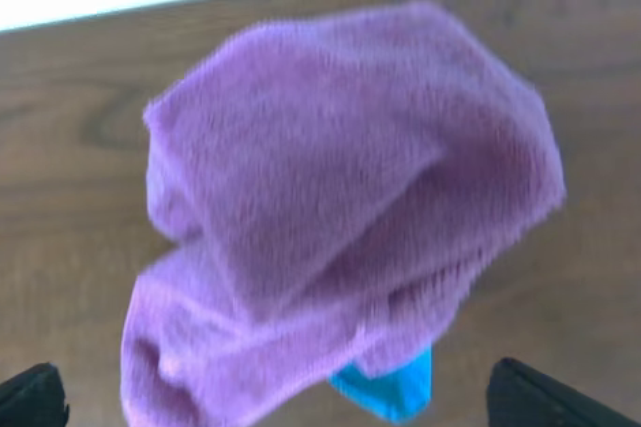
> In image coordinates, must the fabric seen at (394, 394) move up or down to reach the purple cloth seen at (373, 190)?
up
> In this photo, is the purple cloth seen at (373, 190) on the right or the left side of the gripper?
right
> Should the robot move its gripper left or right to line up with the fabric seen at (394, 394)?
right
